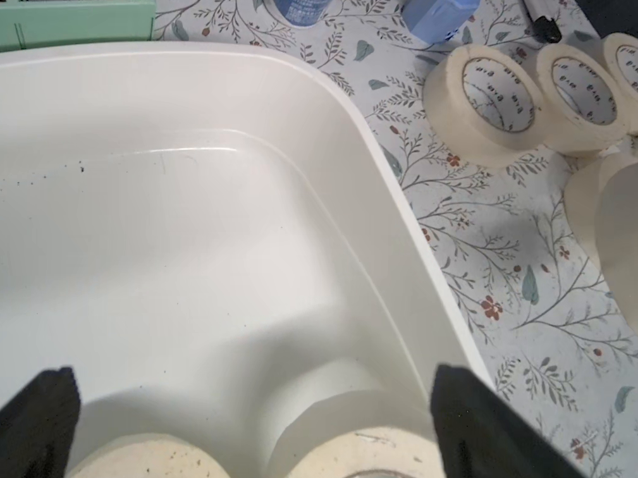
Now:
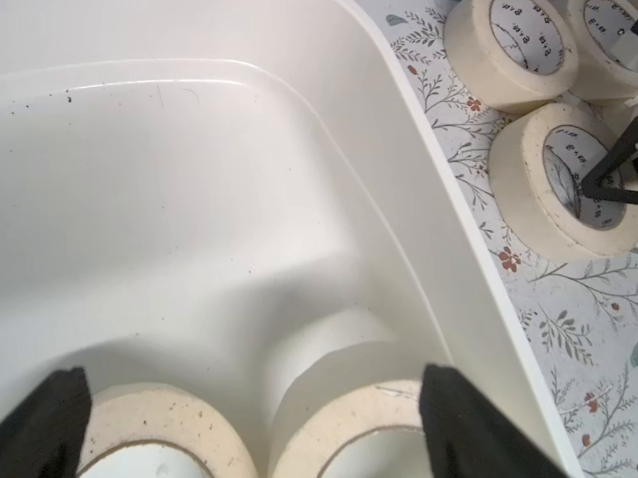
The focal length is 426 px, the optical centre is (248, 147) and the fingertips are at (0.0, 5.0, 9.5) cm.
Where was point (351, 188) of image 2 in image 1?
[337, 245]
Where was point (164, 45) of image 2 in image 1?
[166, 120]
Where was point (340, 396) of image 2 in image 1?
[324, 442]
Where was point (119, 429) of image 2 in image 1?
[125, 477]
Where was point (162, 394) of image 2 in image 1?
[164, 444]
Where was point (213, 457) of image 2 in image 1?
out of view
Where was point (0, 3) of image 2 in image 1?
[26, 95]
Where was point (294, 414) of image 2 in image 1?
[283, 460]
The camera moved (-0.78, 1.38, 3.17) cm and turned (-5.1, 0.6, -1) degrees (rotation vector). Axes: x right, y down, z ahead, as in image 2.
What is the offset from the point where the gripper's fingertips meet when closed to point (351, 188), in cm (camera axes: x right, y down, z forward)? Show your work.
In image 1: (337, 245)
Lens distortion: small
With the camera's turn undone = (337, 245) rotated by (5.1, -0.6, 1) degrees = (330, 207)
Disparity in x = 330 − 351 = -21 px
Pixels from centre = 330 − 248 = 82 px
Depth = (focal length × move right − pixels from centre × move ahead) / disparity = (426 × (-0.78) − 82 × 3.17) / (-21) = (-332.28 − 259.94) / (-21) = -592.22 / (-21) = 28.2 cm
Right of the camera ≈ 6.8 cm
Down from the camera ≈ 2.5 cm
Offset = (right, down, depth) − fingertips = (6.8, 2.5, 28.2) − (0.0, 5.0, 9.5) = (6.8, -2.5, 18.7) cm
Is that point where the fingertips would close? no
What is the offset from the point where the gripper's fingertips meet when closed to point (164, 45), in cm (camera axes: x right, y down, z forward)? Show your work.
In image 1: (166, 120)
Lens distortion: small, but non-square pixels can throw off triangulation
Depth ≈ 27.2 cm
Right of the camera ≈ -5.4 cm
Down from the camera ≈ -6.1 cm
Offset = (right, down, depth) − fingertips = (-5.4, -6.1, 27.2) − (0.0, 5.0, 9.5) = (-5.4, -11.1, 17.7) cm
Is that point where the fingertips would close? no
